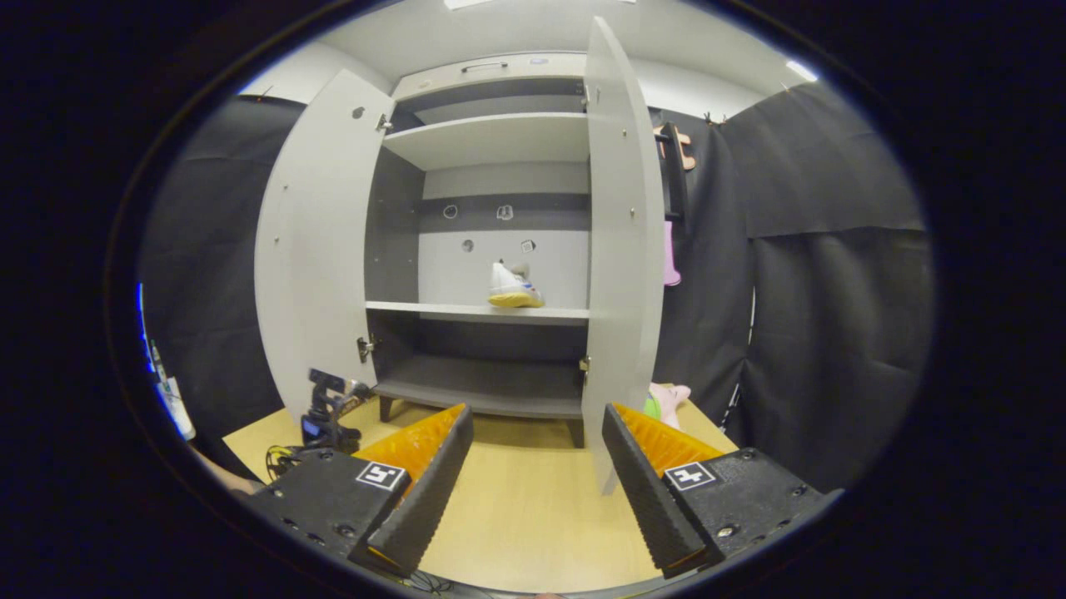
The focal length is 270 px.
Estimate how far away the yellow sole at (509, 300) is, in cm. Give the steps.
Actual span ≈ 7.6 cm
Opposite edges: (489, 300), (535, 300)
Span in the image = 535 - 489 = 46 px
Depth = focal length * actual span / span in the image = 270 * 7.6 / 46 = 44.6 cm
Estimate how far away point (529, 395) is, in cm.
50.4
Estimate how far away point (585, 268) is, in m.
0.699
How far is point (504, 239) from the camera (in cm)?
71.2
